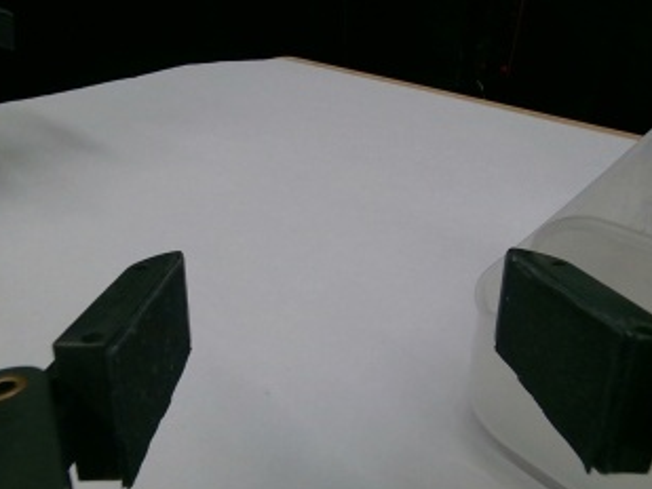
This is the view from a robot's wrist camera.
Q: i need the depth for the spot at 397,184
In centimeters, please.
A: 31.5 centimeters
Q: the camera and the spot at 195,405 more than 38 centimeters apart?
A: No
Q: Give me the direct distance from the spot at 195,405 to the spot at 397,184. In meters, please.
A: 0.203 meters
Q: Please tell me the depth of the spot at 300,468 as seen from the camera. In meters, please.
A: 0.148 meters
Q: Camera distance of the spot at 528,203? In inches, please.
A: 11.5 inches
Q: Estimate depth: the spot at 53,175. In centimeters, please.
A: 32.7 centimeters
